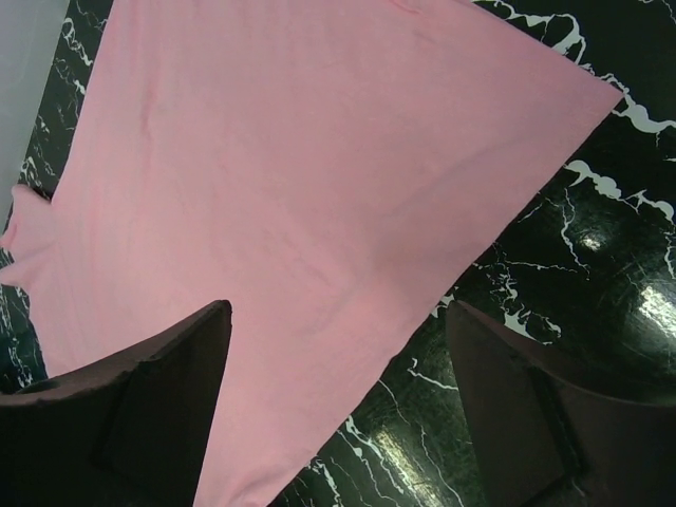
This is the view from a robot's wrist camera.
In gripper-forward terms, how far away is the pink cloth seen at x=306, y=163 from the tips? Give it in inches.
About 6.7 inches.
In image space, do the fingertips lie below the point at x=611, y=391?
No.
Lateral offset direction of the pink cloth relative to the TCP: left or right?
Left.
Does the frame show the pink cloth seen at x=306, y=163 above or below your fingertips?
Above.
